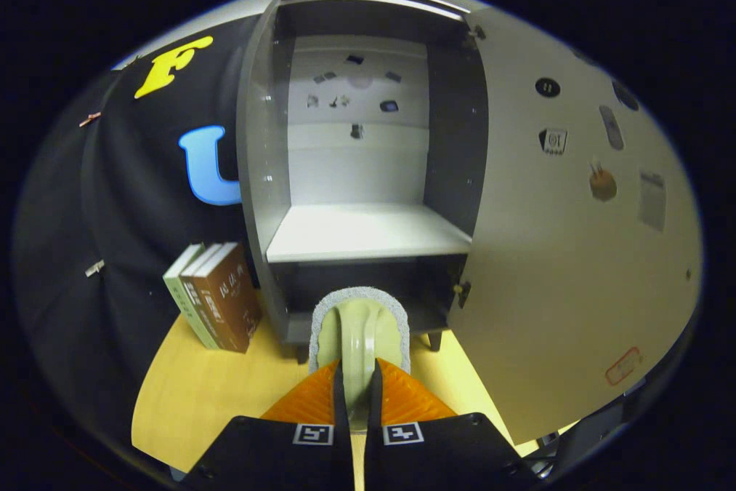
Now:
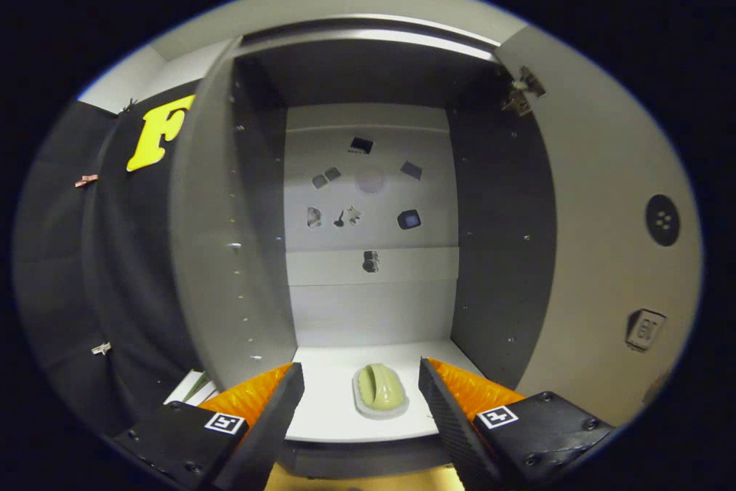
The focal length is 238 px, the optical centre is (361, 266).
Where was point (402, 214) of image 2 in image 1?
[383, 102]
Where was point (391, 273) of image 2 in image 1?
[374, 141]
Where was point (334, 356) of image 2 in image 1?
[324, 208]
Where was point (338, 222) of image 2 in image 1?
[332, 104]
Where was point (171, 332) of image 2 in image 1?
[169, 224]
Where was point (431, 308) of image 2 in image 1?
[405, 174]
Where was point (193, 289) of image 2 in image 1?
[246, 113]
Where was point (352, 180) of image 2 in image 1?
[345, 79]
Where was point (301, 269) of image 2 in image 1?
[300, 138]
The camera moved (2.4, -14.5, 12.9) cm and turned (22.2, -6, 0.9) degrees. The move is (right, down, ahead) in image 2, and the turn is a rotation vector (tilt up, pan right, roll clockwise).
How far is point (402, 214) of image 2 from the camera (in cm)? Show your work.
Match in image 1: (383, 102)
Lens distortion: too large to triangulate
Estimated depth ≈ 45.2 cm
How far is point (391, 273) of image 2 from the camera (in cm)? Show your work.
Match in image 1: (374, 141)
Lens distortion: too large to triangulate
Estimated depth ≈ 46.1 cm
